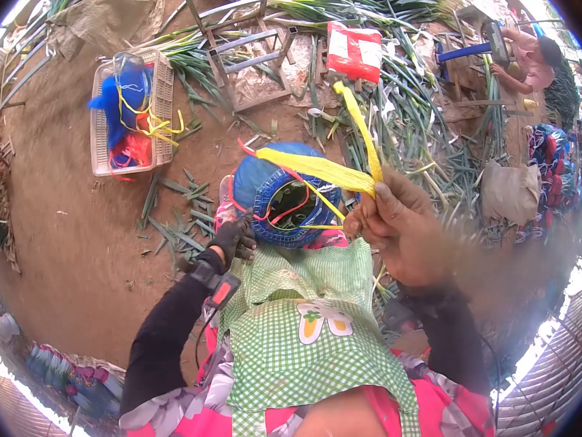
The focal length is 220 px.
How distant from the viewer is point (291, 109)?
1063 millimetres

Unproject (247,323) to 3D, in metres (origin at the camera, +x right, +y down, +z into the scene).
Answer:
(-0.055, 0.134, 0.259)

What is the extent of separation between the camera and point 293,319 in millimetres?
246

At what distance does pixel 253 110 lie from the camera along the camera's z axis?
103.9cm

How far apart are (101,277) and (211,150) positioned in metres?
1.231

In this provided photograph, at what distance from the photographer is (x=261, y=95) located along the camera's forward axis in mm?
1011

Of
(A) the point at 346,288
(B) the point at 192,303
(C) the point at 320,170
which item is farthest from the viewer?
(A) the point at 346,288

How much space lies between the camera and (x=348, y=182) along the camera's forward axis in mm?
181

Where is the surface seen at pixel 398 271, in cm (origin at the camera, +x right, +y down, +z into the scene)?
(10.5, 5.2, 19.7)

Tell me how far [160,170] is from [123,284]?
857 millimetres

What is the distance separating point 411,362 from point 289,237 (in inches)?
15.62

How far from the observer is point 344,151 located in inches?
45.82

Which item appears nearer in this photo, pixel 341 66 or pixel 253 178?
pixel 253 178

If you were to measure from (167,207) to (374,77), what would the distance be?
50.49 inches

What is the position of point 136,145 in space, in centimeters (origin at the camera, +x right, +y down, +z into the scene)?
(-76.4, -36.1, 87.4)

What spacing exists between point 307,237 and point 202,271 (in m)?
0.303

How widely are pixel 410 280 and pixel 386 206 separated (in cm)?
8.2

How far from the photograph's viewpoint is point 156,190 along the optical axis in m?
1.076

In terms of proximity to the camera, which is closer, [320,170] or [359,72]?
[320,170]

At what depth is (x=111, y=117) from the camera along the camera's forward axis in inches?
30.17

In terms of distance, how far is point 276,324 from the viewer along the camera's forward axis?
9.62 inches

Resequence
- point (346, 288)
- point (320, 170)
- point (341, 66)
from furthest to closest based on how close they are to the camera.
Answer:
point (341, 66) > point (346, 288) > point (320, 170)
